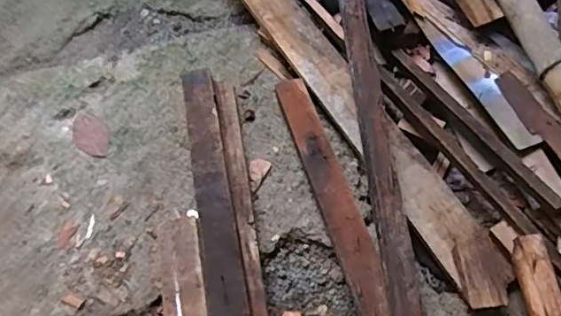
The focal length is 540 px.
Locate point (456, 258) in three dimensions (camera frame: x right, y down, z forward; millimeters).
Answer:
(284, 162, 846)

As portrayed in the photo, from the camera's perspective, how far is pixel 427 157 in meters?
1.039

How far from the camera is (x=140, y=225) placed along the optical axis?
1.022 metres

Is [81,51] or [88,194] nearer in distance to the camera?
[88,194]

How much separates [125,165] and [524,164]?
0.755 m

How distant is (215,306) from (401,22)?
0.720m

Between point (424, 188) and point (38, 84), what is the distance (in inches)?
34.26

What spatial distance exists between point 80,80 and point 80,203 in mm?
340

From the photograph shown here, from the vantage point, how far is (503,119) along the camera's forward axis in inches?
38.79

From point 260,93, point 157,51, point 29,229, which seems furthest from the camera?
point 157,51

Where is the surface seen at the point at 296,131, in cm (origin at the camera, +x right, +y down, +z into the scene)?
(3.4, -5.2, 107.9)

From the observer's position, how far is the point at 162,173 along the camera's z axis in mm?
1088

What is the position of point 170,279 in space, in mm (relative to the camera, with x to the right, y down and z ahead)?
(-166, 186, 855)

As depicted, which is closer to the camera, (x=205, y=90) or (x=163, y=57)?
(x=205, y=90)

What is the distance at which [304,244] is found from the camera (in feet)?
3.193

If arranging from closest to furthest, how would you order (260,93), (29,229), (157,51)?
(29,229), (260,93), (157,51)

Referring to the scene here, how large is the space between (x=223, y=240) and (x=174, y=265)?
0.082 metres

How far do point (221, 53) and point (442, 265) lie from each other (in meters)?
0.706

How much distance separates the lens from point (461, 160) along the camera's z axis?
3.098 feet

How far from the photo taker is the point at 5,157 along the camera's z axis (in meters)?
1.160

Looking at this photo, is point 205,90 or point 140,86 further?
point 140,86

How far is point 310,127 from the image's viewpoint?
1.074 m

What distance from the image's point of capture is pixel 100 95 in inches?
48.73
